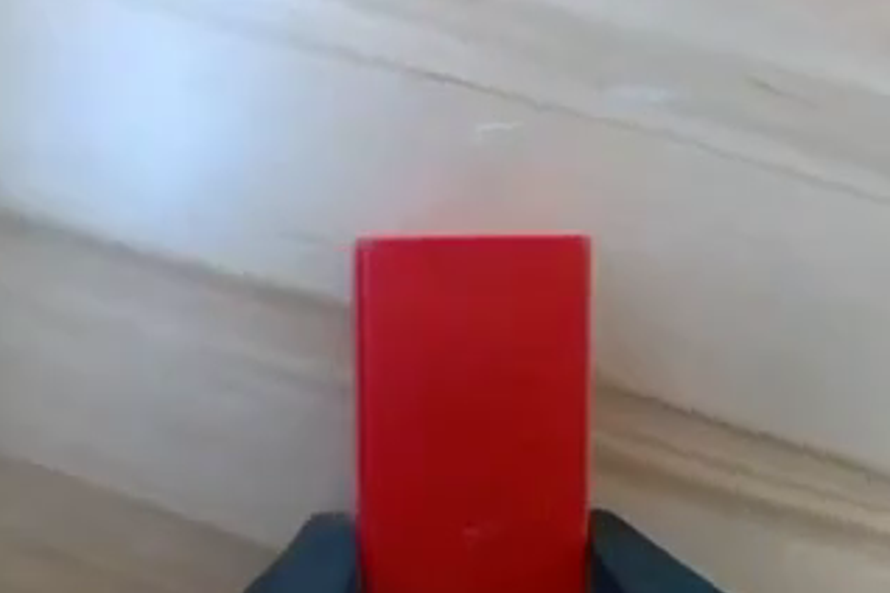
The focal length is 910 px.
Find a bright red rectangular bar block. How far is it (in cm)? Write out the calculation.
Pixel: (474, 303)
Edges: (362, 569), (583, 569)
Span in pixels = 583 − 362 = 221 px
Actual span ≈ 2.2 cm
Distance from the camera = focal length × actual span / span in pixels = 910 × 2.2 / 221 = 9.1 cm
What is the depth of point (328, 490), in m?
0.111
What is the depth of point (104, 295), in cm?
10.9
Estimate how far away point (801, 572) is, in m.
0.109
